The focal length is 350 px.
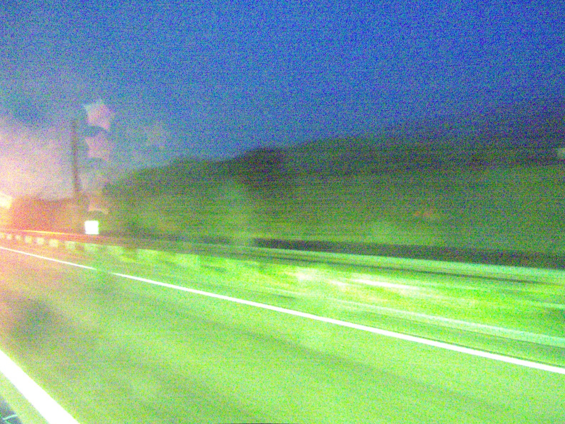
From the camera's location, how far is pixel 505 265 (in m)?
4.82

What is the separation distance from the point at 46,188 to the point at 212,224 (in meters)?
19.1

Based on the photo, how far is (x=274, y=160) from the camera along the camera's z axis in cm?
830

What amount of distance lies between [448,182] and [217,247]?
4920 mm

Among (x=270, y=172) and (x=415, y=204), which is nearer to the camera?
(x=415, y=204)

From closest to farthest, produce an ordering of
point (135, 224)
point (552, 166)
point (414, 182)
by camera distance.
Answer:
point (552, 166)
point (414, 182)
point (135, 224)

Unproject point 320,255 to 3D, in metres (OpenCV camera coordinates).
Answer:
(0.69, 0.78, 6.61)

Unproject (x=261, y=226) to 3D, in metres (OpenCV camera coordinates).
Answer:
(-0.53, 0.34, 8.64)

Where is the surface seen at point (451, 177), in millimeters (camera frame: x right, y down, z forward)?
(2825, -561, 6118)

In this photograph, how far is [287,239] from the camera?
26.8ft

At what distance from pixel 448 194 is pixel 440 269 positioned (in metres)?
1.47

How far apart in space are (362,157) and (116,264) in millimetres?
8229

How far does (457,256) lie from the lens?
238 inches

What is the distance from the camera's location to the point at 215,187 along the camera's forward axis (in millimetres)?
9477

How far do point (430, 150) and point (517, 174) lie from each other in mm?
1412

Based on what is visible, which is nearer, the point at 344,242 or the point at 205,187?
the point at 344,242

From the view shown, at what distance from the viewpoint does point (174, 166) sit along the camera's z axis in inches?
416

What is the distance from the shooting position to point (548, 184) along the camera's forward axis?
5.32m

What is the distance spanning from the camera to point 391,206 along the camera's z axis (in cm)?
672

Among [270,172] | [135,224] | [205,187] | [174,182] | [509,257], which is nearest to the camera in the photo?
[509,257]

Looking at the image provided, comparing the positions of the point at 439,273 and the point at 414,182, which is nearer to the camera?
the point at 439,273

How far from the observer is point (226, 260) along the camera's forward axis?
30.8ft

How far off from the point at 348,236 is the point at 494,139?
9.69 ft
